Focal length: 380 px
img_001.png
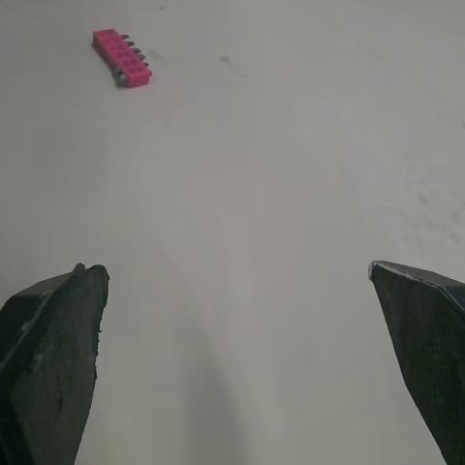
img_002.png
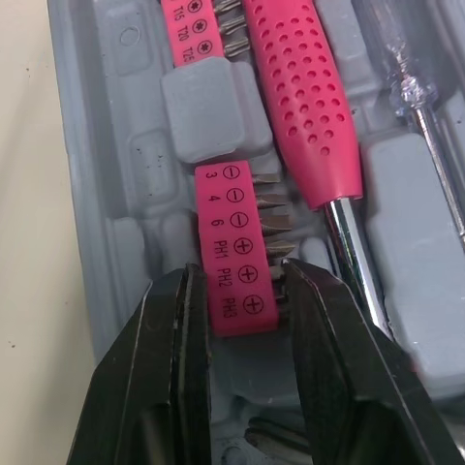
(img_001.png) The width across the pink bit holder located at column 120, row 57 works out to 1 in.
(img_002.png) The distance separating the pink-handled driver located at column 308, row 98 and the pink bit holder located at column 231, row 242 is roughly 2 in.
